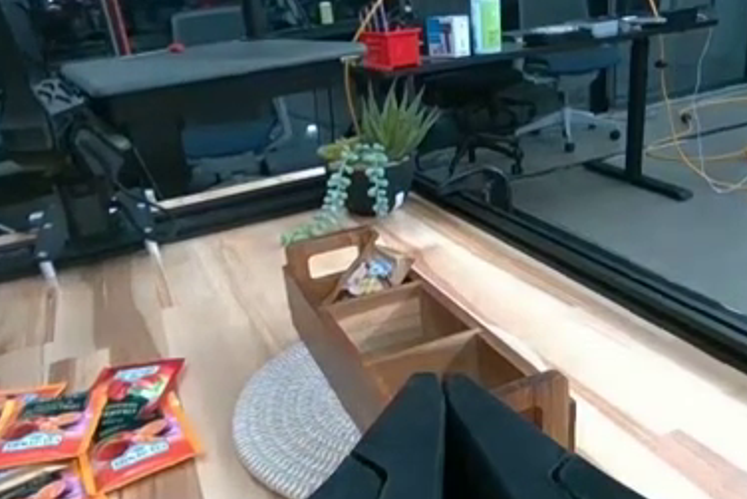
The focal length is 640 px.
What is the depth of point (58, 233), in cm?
69.4
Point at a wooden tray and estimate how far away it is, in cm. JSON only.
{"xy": [390, 334], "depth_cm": 41.8}
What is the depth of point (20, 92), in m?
0.601
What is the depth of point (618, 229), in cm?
282.5
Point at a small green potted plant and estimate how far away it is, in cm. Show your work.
Pixel: (368, 160)
Edge pixels: (318, 153), (408, 190)
Size in the image = sqrt((408 - 318)^2 + (190 - 153)^2) = 97 px
True size ≈ 10.9 cm
Distance from the camera = focal length * true size / size in the image = 640 * 10.9 / 97 = 71.9 cm
